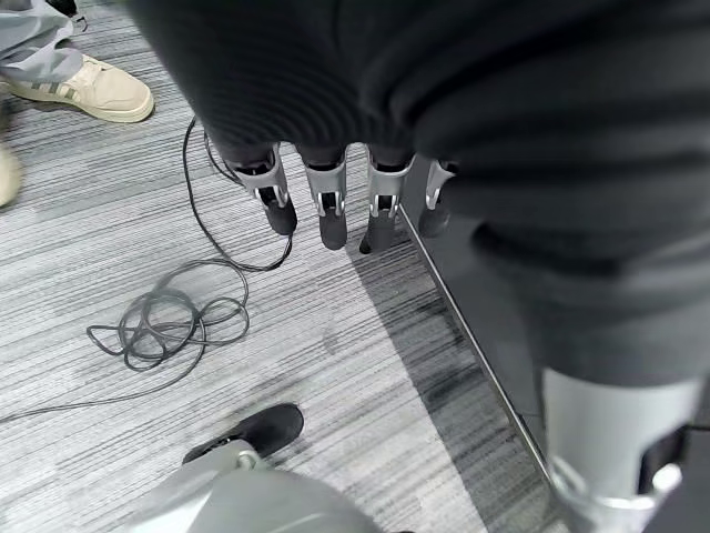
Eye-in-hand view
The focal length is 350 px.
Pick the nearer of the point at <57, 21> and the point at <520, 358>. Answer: The point at <520, 358>.
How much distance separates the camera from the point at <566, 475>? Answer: 0.084 metres.
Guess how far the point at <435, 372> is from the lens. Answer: 0.649 metres.
